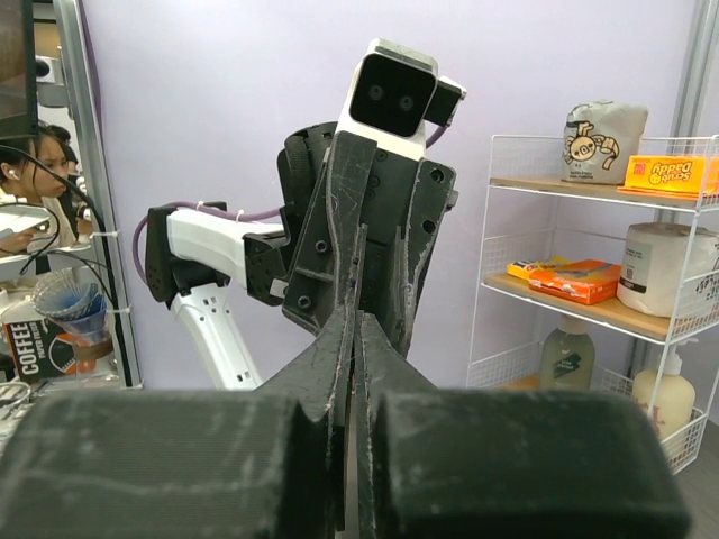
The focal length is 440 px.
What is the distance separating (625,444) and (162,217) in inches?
21.20

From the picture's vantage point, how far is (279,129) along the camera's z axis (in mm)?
699

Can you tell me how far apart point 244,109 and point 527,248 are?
0.548m

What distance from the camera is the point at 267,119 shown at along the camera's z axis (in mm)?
691

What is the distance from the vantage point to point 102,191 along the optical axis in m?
0.677

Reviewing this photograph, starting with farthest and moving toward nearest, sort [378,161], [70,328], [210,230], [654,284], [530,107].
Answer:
[70,328], [530,107], [654,284], [210,230], [378,161]

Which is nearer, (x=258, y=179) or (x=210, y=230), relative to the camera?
(x=210, y=230)

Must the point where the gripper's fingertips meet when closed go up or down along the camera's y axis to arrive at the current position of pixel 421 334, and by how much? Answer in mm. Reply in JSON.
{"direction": "down", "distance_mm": 108}

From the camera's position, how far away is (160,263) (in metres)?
0.519

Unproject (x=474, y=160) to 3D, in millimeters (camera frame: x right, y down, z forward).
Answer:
(196, -189, 760)

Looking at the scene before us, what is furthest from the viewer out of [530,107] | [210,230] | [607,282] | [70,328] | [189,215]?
[70,328]

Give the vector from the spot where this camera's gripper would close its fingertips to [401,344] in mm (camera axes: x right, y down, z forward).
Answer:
(17, 9, 7)

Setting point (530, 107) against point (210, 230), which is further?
point (530, 107)

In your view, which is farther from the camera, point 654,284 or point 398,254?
point 654,284

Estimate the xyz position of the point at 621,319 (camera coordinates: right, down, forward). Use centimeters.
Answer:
(33.6, 6.5, 56.3)

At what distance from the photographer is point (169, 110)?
66.7cm

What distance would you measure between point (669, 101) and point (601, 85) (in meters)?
0.141

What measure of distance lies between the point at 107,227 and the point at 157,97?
220 mm

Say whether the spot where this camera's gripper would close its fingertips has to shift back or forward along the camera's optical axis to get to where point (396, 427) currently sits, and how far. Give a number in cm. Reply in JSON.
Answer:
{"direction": "back", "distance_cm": 11.6}

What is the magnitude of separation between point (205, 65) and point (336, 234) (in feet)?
1.921

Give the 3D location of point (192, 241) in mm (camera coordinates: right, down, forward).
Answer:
(-187, -30, 487)

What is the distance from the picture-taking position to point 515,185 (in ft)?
2.172

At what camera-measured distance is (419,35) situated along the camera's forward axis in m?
0.687

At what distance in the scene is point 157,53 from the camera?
2.105 feet

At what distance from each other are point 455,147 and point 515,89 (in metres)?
0.137

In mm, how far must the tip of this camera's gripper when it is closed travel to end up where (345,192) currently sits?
86

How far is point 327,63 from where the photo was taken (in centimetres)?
68.0
